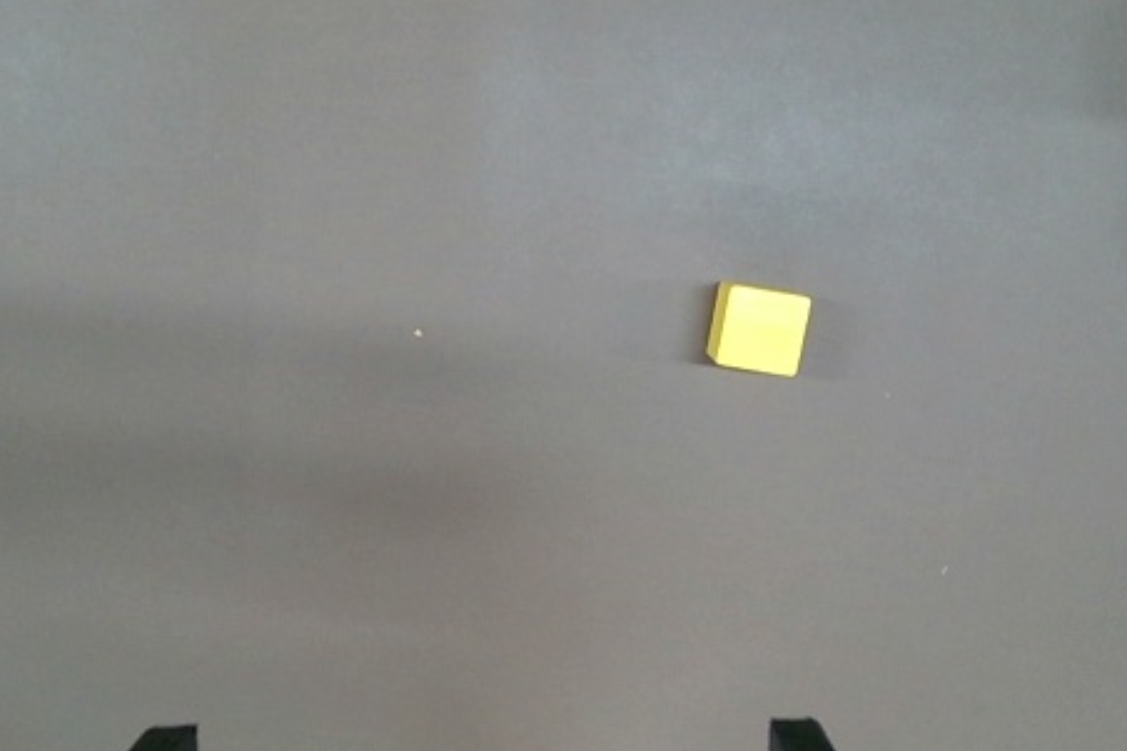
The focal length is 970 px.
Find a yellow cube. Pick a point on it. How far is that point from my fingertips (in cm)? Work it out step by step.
Where the fingertips would meet: pixel (486, 739), depth ~ 16.4 cm
Yellow cube: pixel (761, 323), depth ~ 58.8 cm
Forward = object depth - fingertip depth = 58.8 - 16.4 = 42.4 cm
Right of the fingertips ~ 14.0 cm
Down from the fingertips ~ -9.9 cm
Straight-line distance = sqrt(forward**2 + right**2 + down**2) = sqrt(42.4**2 + 14.0**2 + (-9.9)**2) = 45.7 cm
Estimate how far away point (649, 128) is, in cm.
61.6
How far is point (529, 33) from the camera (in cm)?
60.9
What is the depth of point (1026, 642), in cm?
66.5
